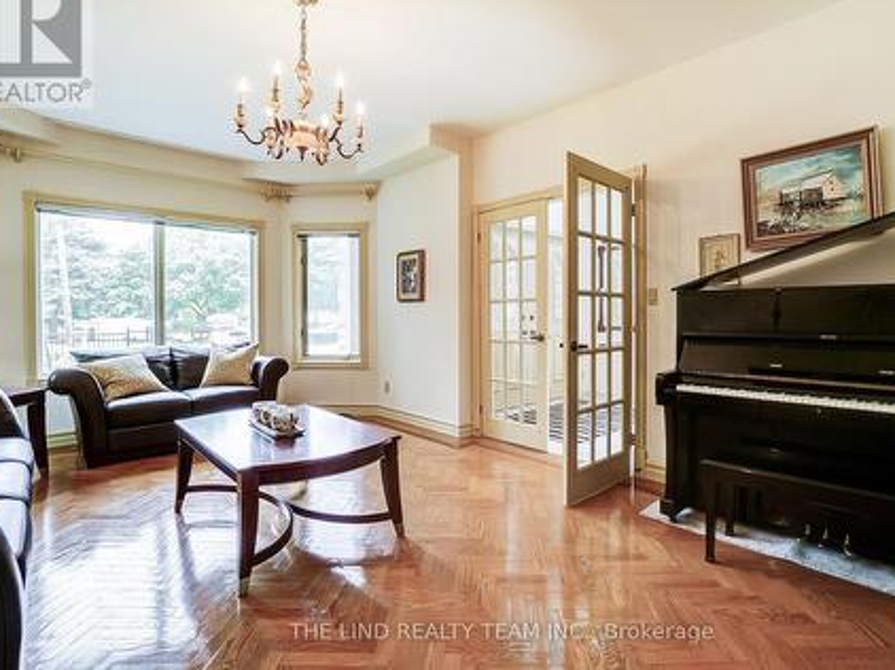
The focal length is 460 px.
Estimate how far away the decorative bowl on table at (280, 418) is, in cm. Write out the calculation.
Endpoints: (250, 420), (302, 420)
Real span ~ 26.0 cm
Span in pixels = 302 - 250 = 52 px
Distance = focal length * real span / span in pixels = 460 * 26.0 / 52 = 230.0 cm
